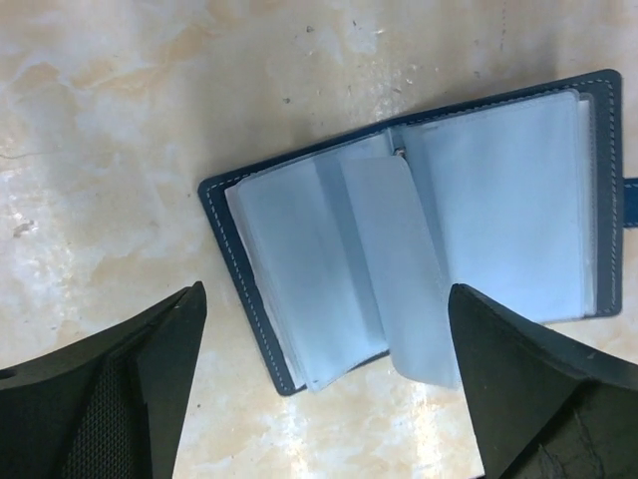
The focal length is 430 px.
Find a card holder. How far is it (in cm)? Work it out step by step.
Pixel: (346, 185)
Edge pixels: (246, 310), (623, 186)
Size in pixels = √((623 − 246)² + (310 − 186)²) = 397 px
Real size ≈ 15.2 cm
Distance from the camera = focal length × real size / size in pixels = 430 × 15.2 / 397 = 16.5 cm
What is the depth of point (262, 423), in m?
0.205
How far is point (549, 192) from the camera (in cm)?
15.9
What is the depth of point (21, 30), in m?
0.136
